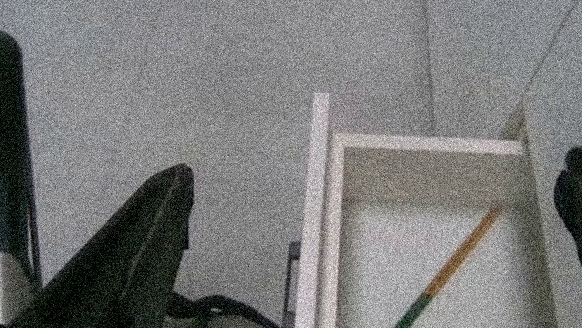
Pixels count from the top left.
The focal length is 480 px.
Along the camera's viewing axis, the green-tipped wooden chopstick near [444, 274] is 61 cm out.
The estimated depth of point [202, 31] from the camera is 138 cm.
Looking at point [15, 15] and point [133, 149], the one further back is point [15, 15].
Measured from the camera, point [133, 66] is 135 cm away.
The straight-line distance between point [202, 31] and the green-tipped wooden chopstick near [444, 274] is 103 cm.
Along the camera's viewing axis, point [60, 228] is 115 cm out.
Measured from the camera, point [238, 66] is 131 cm away.
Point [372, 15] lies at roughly 135 cm from the camera.
